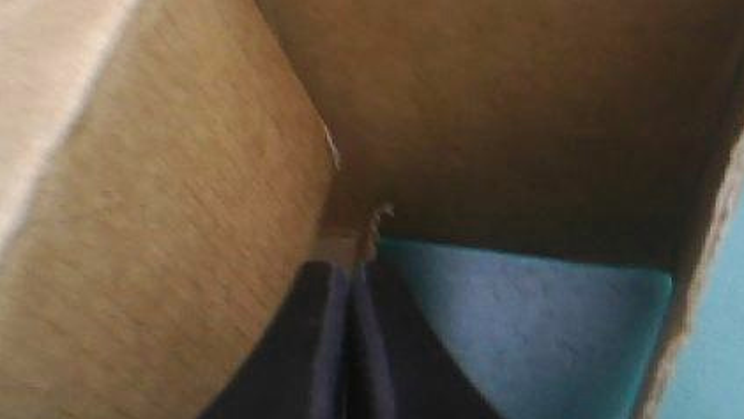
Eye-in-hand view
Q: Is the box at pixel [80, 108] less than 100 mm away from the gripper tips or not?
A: Yes
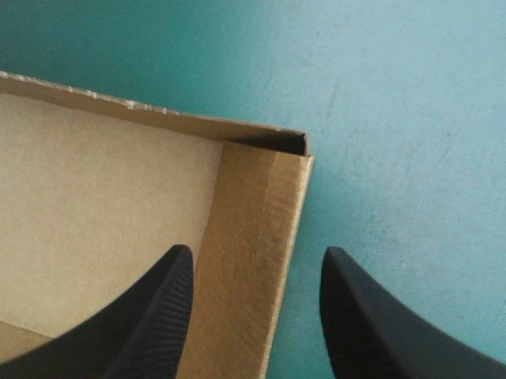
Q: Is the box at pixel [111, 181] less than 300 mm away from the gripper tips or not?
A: Yes
